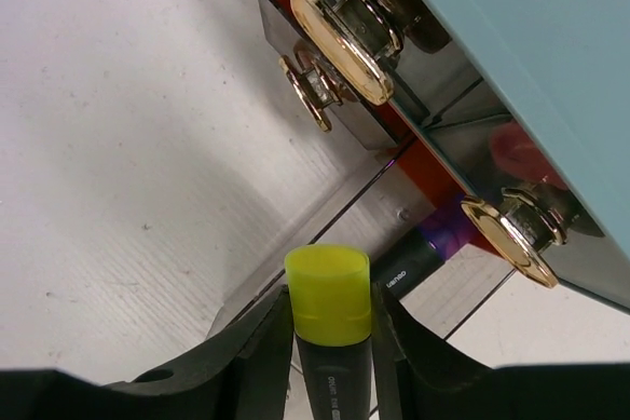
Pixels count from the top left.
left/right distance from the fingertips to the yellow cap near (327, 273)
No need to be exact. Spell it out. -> One millimetre to the left.
